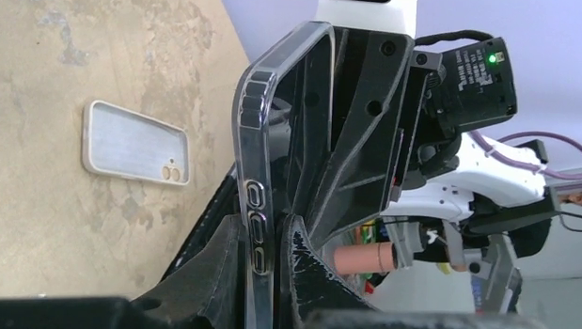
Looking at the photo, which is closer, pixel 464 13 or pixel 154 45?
pixel 154 45

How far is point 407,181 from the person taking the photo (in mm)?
347

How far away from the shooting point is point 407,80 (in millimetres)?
231

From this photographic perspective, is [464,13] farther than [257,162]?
Yes

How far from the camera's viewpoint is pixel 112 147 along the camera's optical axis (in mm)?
425

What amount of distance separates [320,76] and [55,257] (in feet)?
1.006

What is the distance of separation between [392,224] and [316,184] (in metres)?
1.328

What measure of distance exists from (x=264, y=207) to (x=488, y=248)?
2.975 ft

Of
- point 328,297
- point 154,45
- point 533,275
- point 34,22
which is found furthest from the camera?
point 533,275

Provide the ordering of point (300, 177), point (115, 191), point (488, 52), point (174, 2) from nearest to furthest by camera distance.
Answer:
1. point (300, 177)
2. point (488, 52)
3. point (115, 191)
4. point (174, 2)

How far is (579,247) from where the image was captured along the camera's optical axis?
113.63 inches

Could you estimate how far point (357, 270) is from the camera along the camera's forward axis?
3.012 feet

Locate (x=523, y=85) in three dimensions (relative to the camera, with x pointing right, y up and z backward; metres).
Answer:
(0.391, 0.134, -0.677)

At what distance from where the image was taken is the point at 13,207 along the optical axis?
0.324 metres

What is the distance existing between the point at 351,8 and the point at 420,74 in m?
0.055

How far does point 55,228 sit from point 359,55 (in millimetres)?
305

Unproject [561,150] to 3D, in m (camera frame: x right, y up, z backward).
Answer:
(0.485, 0.025, -0.722)

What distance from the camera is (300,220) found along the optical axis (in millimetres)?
135

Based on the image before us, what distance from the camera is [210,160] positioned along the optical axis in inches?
23.01

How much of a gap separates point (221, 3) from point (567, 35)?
555 millimetres

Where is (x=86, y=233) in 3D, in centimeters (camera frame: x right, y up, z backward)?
(-19.4, -6.6, -38.2)

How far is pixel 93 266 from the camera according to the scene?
1.257 feet

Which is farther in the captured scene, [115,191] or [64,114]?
[115,191]
